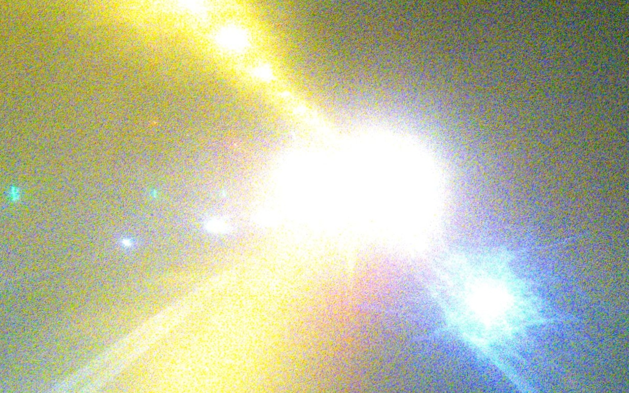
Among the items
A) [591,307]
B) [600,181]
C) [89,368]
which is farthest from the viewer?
[600,181]

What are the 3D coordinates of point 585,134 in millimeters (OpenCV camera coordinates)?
(3765, -860, 24836)

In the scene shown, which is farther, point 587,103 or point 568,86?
point 568,86

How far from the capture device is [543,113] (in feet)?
99.1

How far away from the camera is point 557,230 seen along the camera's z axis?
2781cm

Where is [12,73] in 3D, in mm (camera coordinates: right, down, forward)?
(-6127, -2489, 36307)

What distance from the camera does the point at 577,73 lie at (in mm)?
24618

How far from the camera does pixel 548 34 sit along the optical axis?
88.2 feet

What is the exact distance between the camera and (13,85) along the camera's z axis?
36528 millimetres

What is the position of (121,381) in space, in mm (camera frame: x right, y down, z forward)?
(-1547, 1471, 14315)

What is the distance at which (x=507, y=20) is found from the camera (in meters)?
31.8

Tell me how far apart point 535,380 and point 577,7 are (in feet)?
31.5

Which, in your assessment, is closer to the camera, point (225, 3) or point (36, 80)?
point (225, 3)

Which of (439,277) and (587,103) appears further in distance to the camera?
(439,277)

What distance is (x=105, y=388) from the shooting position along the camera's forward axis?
1372 centimetres

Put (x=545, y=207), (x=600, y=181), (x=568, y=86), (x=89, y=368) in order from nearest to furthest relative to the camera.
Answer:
(x=89, y=368)
(x=600, y=181)
(x=568, y=86)
(x=545, y=207)

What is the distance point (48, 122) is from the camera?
41032 mm

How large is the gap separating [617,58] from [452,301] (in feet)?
18.3

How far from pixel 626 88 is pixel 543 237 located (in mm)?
9678

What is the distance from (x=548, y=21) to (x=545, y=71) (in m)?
2.71

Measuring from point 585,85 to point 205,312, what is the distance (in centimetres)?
619

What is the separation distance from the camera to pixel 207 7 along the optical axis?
110 feet

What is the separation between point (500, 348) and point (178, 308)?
20.1ft
